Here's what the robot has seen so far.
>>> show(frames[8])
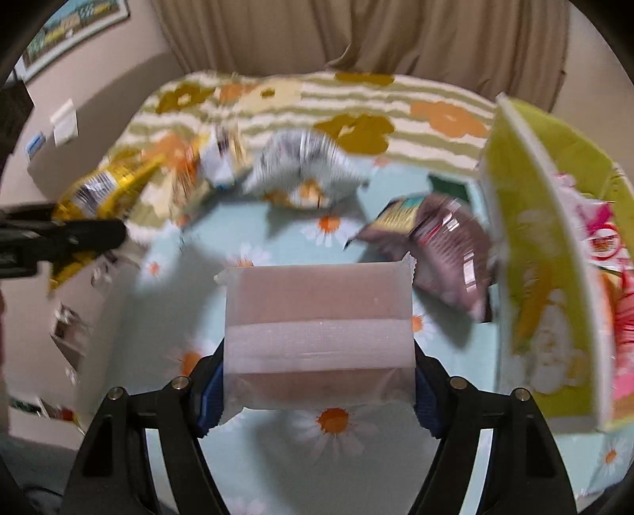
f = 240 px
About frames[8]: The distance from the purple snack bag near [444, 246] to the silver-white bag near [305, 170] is 137 mm.
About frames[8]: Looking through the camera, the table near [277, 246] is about 239 mm away.
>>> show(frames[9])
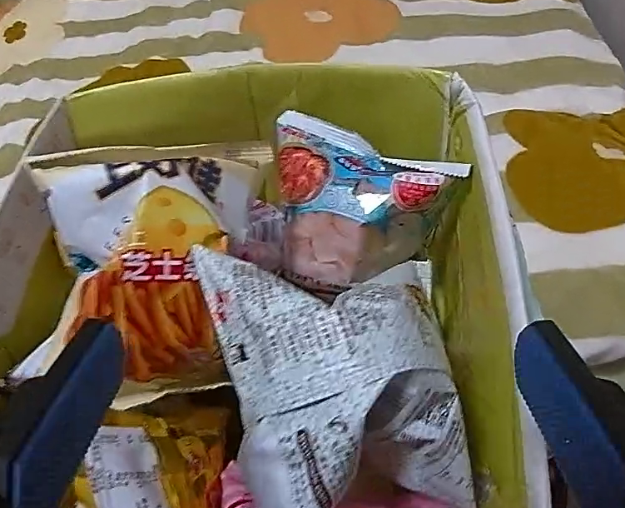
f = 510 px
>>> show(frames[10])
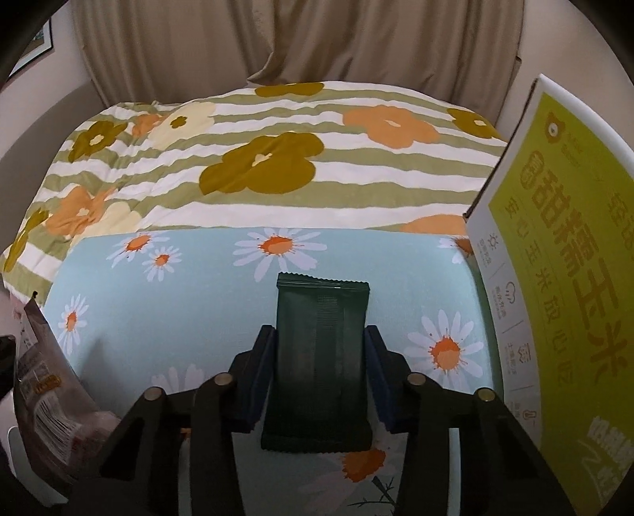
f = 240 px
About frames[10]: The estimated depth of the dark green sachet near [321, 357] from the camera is 110 mm.
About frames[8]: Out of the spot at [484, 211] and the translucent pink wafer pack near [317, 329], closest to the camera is the translucent pink wafer pack near [317, 329].
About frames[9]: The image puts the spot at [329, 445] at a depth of 144 mm.
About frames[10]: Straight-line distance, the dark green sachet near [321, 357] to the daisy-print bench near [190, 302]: 90 mm.
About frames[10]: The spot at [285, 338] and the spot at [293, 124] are 664 mm apart.
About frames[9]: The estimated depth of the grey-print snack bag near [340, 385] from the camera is 148 mm.
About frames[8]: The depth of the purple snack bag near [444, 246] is 144 mm.
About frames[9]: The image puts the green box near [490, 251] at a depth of 209 mm.
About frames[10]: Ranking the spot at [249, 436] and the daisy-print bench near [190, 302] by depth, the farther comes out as the daisy-print bench near [190, 302].
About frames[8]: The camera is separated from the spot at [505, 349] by 144 mm.
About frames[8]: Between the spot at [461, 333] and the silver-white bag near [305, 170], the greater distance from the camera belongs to the silver-white bag near [305, 170].
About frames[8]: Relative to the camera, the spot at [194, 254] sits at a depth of 247 mm.
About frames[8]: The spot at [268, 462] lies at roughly 145 mm from the camera.
